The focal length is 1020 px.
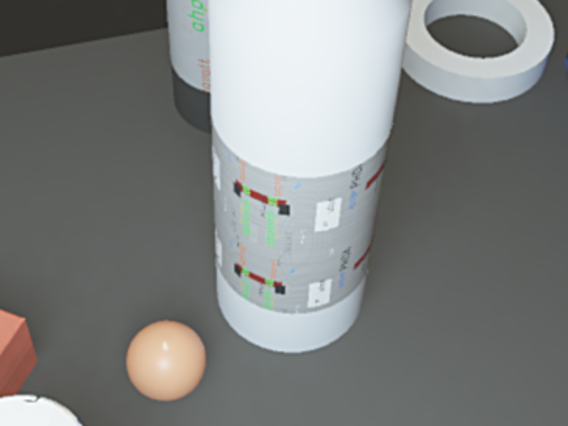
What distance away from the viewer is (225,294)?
0.578 meters

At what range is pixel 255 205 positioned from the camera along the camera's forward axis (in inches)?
19.28

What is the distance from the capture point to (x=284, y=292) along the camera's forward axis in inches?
21.21

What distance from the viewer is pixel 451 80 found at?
70.7 cm

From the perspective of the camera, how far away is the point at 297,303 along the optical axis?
0.546 meters

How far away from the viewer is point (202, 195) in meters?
0.656
